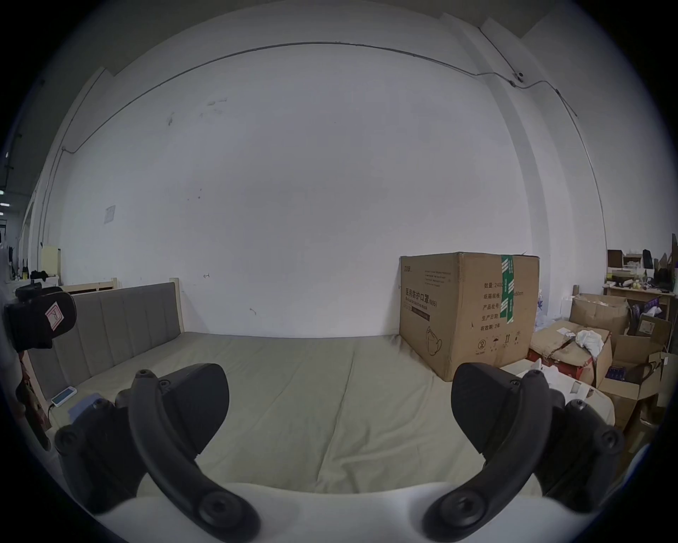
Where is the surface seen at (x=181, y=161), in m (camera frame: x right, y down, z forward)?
(-1.222, -0.853, 1.080)

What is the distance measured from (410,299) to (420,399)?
0.602 m

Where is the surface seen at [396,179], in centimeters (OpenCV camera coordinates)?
(37.9, -60.2, 119.1)

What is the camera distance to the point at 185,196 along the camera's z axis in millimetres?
1100

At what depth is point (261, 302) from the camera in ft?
3.833

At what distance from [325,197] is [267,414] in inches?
44.36

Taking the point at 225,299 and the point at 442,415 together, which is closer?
the point at 442,415

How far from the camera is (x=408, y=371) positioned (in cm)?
74.5

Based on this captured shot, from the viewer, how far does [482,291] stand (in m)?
0.617

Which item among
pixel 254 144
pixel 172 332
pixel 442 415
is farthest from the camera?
pixel 254 144

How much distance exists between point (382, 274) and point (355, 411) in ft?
2.748

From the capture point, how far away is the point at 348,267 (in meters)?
1.196

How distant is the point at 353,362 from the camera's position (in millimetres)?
854

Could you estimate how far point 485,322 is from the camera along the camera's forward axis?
62.1 centimetres

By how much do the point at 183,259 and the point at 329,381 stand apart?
4.035ft

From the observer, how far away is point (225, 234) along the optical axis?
1.136 m

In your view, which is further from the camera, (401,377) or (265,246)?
(265,246)

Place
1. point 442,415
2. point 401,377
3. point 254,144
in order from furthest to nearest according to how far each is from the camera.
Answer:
1. point 254,144
2. point 401,377
3. point 442,415

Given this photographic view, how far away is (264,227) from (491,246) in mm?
1641

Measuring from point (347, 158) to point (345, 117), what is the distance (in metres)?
0.368

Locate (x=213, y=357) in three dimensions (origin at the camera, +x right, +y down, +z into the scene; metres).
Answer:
(-0.619, 0.423, 0.803)

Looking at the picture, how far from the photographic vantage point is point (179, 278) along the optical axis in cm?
112.2

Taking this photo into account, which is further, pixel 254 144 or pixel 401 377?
pixel 254 144
